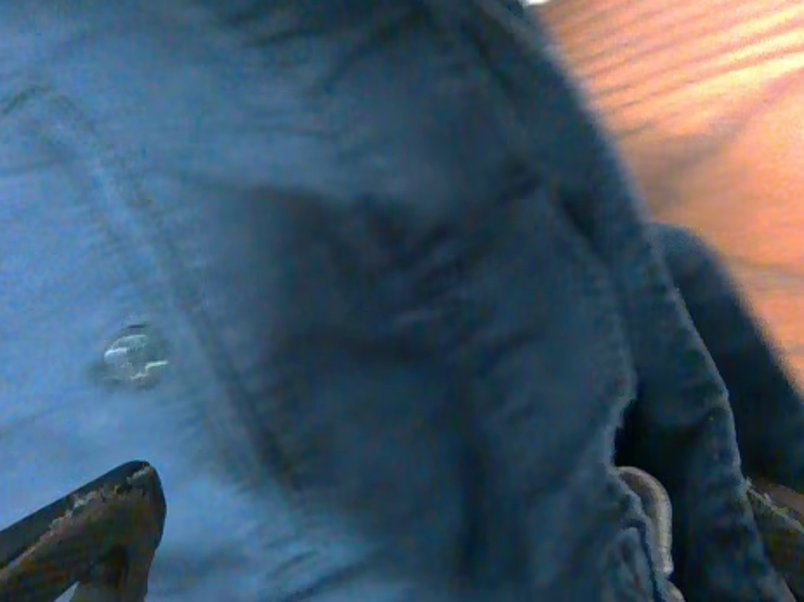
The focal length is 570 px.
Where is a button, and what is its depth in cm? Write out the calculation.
Pixel: (136, 359)
Opposite edges: (122, 380), (155, 331)
Size in the image = sqrt((155 - 122)**2 + (380 - 331)**2) = 59 px
Actual size ~ 1.6 cm
Depth = focal length * actual size / size in the image = 570 * 1.6 / 59 = 15.5 cm
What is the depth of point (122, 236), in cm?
14.4
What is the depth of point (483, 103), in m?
0.123
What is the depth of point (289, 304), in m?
0.134
